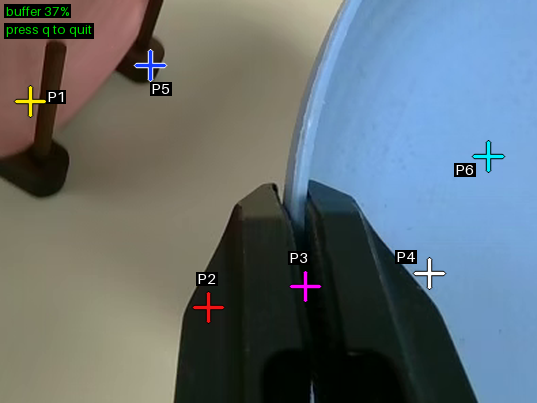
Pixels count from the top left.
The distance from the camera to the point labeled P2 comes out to 7.0 cm.
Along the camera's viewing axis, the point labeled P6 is 14.3 cm out.
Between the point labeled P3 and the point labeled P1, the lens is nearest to the point labeled P3.
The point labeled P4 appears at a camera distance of 13.2 cm.
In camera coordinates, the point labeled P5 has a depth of 31.3 cm.
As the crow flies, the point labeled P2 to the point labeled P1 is 19.5 cm.
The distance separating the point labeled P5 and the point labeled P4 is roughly 23.3 cm.
